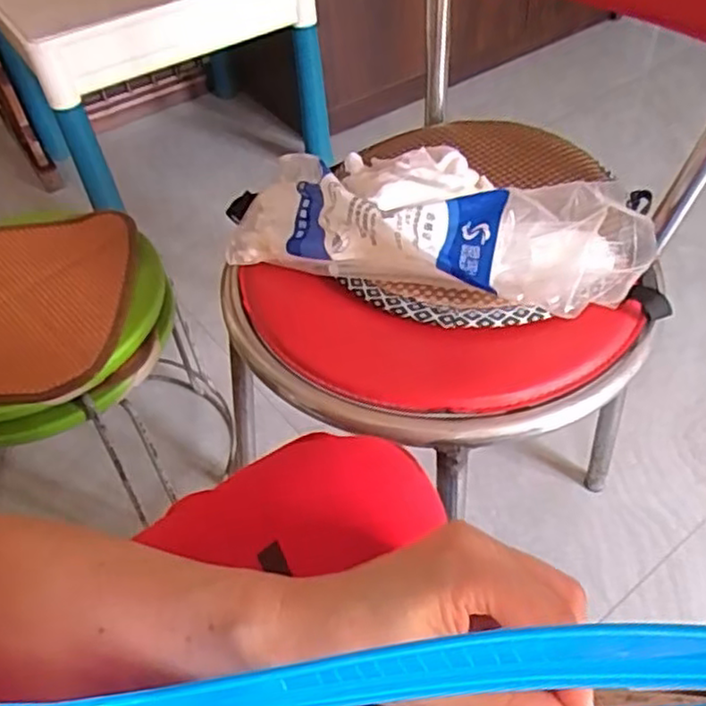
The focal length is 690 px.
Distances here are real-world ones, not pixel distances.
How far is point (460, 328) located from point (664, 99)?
1556 millimetres

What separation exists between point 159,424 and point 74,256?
1.179 ft

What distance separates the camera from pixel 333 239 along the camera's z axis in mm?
569

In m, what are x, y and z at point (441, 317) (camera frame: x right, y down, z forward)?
(0.073, -0.029, 0.560)

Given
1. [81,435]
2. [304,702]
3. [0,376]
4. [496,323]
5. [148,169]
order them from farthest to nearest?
[148,169] → [81,435] → [0,376] → [496,323] → [304,702]

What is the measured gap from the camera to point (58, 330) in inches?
27.14

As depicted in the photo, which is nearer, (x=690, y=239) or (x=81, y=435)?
(x=81, y=435)

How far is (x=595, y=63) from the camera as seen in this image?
1.72 meters

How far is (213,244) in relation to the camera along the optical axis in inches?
54.31

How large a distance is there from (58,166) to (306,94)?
0.60m

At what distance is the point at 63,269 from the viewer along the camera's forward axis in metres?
0.76

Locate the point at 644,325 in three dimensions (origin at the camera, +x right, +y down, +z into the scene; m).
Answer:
(0.245, -0.023, 0.576)

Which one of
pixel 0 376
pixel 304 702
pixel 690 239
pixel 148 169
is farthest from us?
pixel 148 169

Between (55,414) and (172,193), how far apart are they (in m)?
0.87

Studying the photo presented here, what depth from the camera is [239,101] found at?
1.71m

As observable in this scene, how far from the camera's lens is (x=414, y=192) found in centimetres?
55.8

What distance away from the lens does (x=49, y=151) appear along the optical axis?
59.45 inches

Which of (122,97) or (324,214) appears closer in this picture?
(324,214)

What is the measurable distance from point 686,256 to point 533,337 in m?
0.83

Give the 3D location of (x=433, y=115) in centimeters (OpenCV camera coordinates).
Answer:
(9.0, -26.4, 76.1)

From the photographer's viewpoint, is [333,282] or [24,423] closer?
[333,282]

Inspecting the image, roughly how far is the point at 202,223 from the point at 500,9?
825 millimetres

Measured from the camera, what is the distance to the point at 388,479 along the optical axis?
0.38 metres
